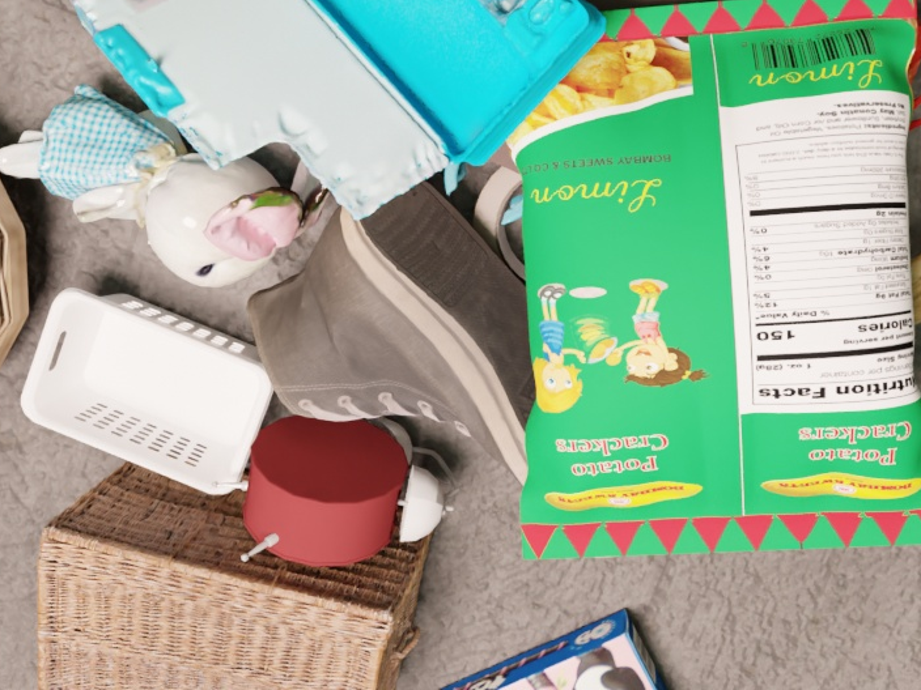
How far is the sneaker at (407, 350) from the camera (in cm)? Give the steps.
Opposite edges: (334, 208), (524, 478)
True span across the line of sight ≈ 17.5 cm
Apparent span = √((524 − 334)² + (478 − 208)²) = 330 px
Focal length ≈ 1200 px
Depth = focal length × true span ÷ apparent span = 1200 × 17.5 ÷ 330 = 63.6 cm
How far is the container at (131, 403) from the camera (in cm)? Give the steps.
Opposite edges: (38, 343), (260, 430)
True span across the line of sight ≈ 13.5 cm
Apparent span = √((260 − 38)² + (430 − 343)²) = 238 px
Depth = focal length × true span ÷ apparent span = 1200 × 13.5 ÷ 238 = 68.1 cm
